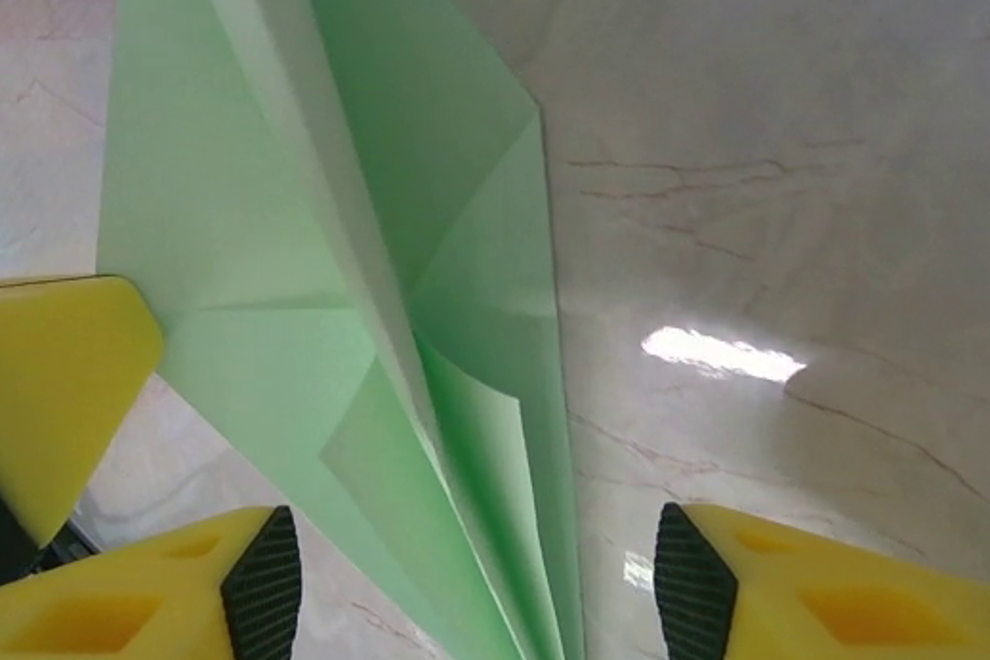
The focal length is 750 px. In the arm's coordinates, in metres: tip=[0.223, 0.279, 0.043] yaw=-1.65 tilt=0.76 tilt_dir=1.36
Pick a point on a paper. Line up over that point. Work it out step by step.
Paper: pixel (258, 134)
Spot straight below the gripper: (626, 428)
Error right in the image ≈ -0.068 m
Error up in the image ≈ 0.040 m
Image right, in the arm's axes = (cos(yaw), sin(yaw)) = (cos(-1.65), sin(-1.65)) = (-0.079, -0.997)
Image up, in the arm's axes = (-sin(yaw), cos(yaw)) = (0.997, -0.079)
Move = error right * image right + error up * image up = -0.068 * (-0.079, -0.997) + 0.040 * (0.997, -0.079) = (0.045, 0.065) m
Target = tip + move = (0.223, 0.279) + (0.045, 0.065) = (0.268, 0.344) m
Length of the move = sqrt(0.045^2 + 0.065^2) = 0.079 m
Lined up before moving (within 0.02 m)? 0.079 >= 0.02, so no
